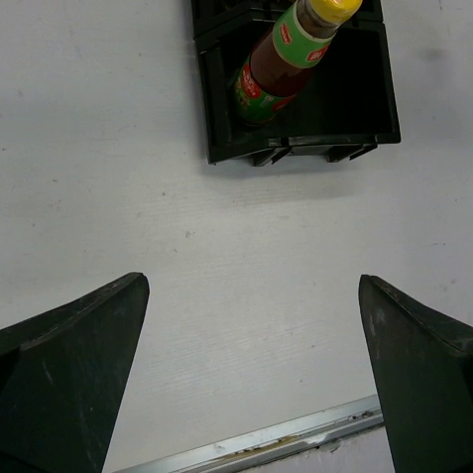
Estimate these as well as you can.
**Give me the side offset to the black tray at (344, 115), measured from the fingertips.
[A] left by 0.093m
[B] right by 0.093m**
[B] right by 0.093m

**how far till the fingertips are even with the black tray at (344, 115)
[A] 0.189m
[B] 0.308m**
[B] 0.308m

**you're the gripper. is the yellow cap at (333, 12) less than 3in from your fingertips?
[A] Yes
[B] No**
[B] No

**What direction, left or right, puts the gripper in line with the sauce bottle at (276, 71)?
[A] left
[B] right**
[B] right

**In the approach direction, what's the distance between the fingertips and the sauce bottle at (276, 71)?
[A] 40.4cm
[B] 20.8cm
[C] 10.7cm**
[B] 20.8cm

